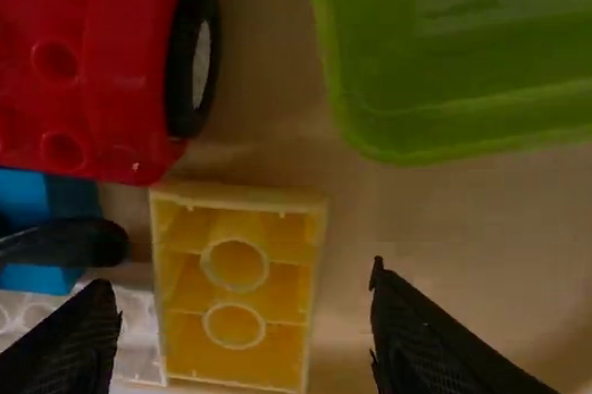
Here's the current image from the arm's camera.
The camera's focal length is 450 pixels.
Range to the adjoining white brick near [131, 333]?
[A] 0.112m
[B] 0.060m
A
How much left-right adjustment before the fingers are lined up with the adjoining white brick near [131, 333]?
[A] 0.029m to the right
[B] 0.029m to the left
B
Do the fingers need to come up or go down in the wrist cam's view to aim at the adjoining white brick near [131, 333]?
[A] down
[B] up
A
